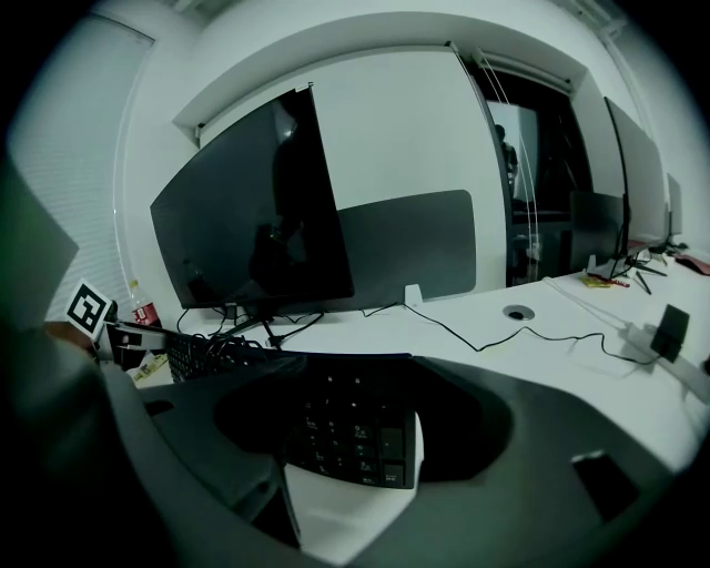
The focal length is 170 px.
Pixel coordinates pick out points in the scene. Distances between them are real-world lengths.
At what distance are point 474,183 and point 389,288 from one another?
1.613 ft

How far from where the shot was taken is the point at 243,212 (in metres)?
0.26

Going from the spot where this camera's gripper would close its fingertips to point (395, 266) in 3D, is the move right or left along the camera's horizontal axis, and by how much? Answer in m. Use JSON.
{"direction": "right", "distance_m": 0.097}

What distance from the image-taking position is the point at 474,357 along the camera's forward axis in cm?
20.9

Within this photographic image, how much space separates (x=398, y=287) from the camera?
1.291ft

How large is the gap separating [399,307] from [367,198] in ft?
1.25

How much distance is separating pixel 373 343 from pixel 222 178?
43.0cm

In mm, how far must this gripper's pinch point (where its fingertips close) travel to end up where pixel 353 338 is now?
231

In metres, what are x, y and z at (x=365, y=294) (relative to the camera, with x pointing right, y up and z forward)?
(0.024, -0.037, 0.415)

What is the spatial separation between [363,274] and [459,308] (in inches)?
9.28

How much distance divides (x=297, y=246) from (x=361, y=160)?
44.4 cm

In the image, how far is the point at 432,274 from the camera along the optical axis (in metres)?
0.37

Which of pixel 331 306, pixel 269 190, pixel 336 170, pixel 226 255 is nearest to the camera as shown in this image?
pixel 269 190

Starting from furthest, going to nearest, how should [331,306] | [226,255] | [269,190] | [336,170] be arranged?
[336,170], [331,306], [226,255], [269,190]

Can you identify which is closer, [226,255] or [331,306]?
[226,255]

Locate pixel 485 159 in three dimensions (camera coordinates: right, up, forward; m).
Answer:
(0.462, 0.430, 0.435)

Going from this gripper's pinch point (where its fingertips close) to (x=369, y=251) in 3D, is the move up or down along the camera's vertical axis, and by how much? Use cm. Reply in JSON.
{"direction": "up", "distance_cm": 11.7}

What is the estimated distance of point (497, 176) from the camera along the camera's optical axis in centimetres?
44.4

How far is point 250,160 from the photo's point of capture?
0.740ft

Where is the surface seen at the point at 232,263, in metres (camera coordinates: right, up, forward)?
(-0.262, 0.034, 0.311)

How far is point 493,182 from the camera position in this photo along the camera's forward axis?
45.3cm

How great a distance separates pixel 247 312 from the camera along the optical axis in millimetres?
491

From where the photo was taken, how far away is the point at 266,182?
237 mm

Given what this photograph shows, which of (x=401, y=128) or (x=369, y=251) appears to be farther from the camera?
(x=401, y=128)

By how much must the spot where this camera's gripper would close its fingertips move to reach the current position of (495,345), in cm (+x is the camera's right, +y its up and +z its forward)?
(23.1, -5.3, 10.8)

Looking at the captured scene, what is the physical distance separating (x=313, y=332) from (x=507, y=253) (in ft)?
2.49

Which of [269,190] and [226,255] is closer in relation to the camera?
[269,190]
